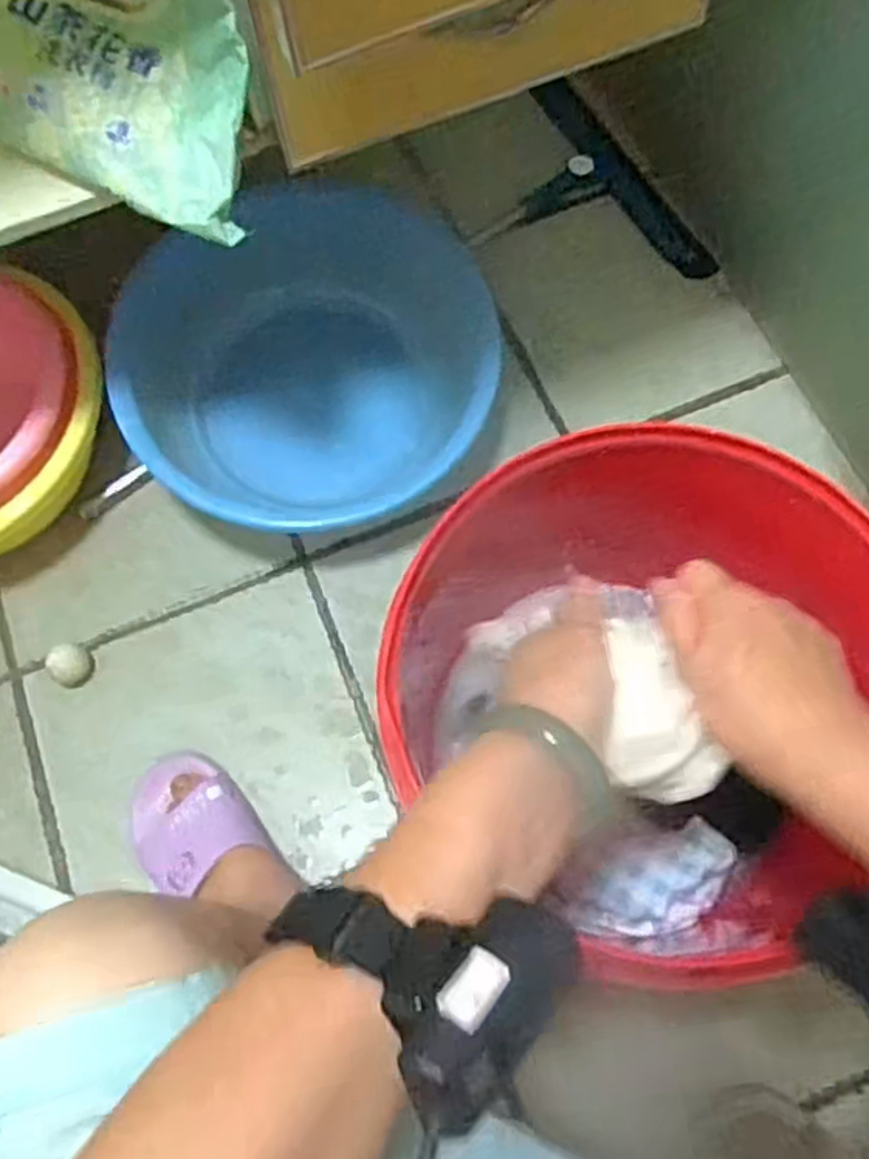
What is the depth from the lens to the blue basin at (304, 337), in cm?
90.9
